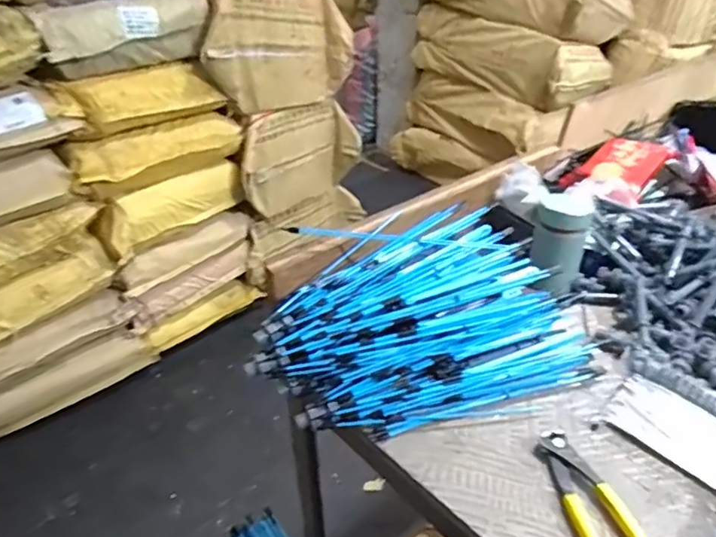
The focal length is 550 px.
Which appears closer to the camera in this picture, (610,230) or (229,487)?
(610,230)

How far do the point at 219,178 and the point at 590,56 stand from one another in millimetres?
1382

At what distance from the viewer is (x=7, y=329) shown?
1302 mm

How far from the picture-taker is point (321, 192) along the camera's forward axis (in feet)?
6.024

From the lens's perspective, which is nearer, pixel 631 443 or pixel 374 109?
pixel 631 443

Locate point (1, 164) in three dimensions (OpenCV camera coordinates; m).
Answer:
(-0.726, -0.212, 1.217)

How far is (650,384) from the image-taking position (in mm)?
553

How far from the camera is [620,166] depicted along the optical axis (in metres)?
0.761

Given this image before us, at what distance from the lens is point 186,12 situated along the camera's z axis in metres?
1.323

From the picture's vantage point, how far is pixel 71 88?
1.237 metres

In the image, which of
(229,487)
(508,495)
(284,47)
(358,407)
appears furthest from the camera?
(284,47)

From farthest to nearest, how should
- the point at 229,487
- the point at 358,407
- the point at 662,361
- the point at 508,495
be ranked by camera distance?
the point at 229,487 → the point at 662,361 → the point at 358,407 → the point at 508,495

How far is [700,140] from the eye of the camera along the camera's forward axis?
0.943 metres

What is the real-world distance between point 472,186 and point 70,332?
1.109 meters

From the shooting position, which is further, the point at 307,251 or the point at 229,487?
the point at 229,487

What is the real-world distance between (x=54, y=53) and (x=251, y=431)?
910mm

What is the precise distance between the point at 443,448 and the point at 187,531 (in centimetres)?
92.5

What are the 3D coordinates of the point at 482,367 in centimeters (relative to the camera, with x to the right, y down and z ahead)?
(12.5, 10.0, 54.5)

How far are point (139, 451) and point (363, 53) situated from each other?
77.47 inches

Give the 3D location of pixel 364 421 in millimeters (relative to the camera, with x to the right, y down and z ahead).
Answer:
(7, 141, 509)

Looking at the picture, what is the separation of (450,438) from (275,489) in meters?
0.872

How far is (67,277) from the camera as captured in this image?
1364mm

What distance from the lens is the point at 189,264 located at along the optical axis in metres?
1.562
